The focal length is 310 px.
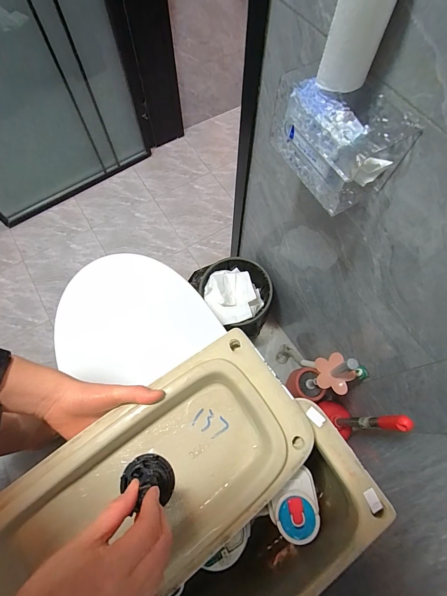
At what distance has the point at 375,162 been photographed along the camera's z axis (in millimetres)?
432

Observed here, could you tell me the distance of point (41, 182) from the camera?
1752 millimetres

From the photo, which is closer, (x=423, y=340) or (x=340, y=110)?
(x=340, y=110)

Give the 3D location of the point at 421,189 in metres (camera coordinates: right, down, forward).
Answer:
(0.267, -0.146, 0.412)

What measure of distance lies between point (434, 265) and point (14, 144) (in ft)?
6.873

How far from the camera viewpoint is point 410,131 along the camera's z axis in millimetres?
380

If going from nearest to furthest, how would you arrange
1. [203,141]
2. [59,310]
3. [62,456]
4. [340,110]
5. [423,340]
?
[62,456]
[340,110]
[423,340]
[59,310]
[203,141]

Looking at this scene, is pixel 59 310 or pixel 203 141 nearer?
pixel 59 310

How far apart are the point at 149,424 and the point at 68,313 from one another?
1.823ft

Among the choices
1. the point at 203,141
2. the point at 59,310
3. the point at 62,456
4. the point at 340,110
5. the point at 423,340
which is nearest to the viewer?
the point at 62,456

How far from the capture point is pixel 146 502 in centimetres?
26.9

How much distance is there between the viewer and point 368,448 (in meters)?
0.810

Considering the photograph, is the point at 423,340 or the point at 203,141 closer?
the point at 423,340

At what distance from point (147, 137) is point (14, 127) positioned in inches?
32.69

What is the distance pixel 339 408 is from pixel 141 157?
4.697 feet

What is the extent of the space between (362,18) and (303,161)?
0.534 ft

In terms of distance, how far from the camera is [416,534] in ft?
1.393

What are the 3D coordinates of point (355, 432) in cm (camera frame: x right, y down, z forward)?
(41.6, 42.4, 96.7)

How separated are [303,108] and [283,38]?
0.645 feet

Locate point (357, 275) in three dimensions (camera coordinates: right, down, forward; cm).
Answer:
(27.3, -4.6, 62.3)

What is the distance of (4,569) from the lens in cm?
29.7

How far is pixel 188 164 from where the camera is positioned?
5.029 ft

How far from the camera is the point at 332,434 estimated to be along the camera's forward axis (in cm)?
38.3
